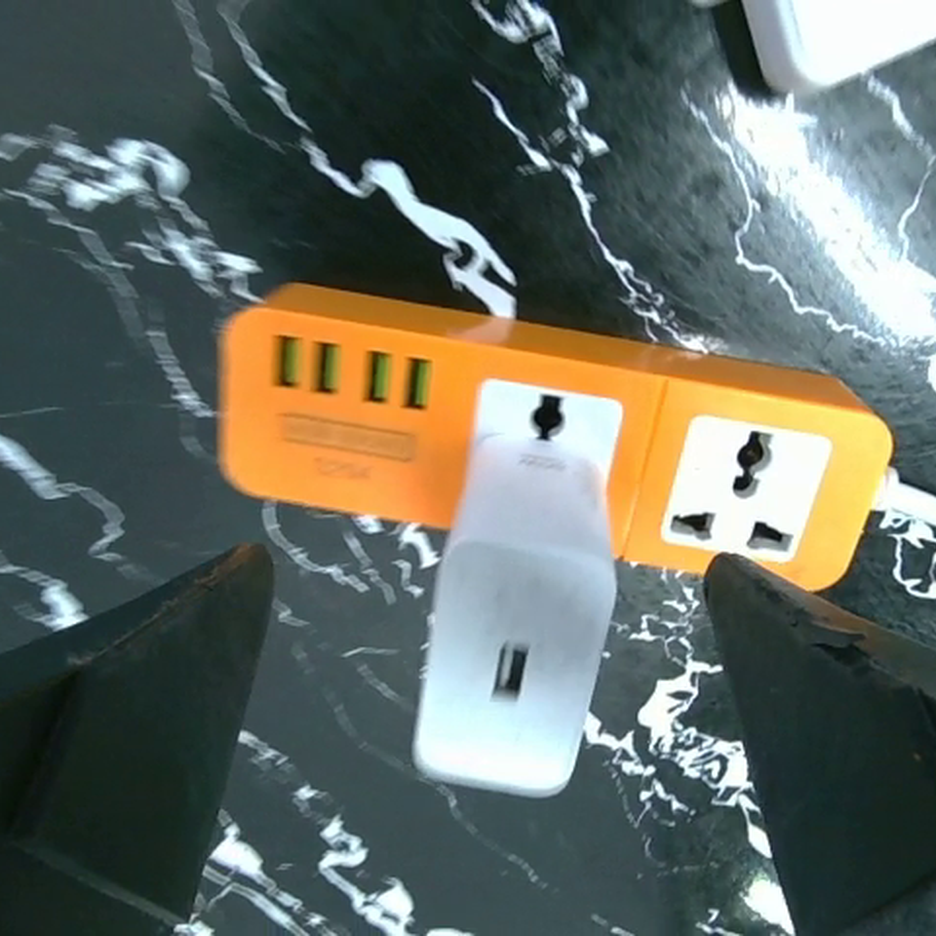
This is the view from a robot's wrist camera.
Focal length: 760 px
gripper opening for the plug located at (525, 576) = 3.1 centimetres
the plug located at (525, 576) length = 7.7 centimetres
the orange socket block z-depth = 18.0 centimetres
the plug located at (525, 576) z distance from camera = 13.3 centimetres
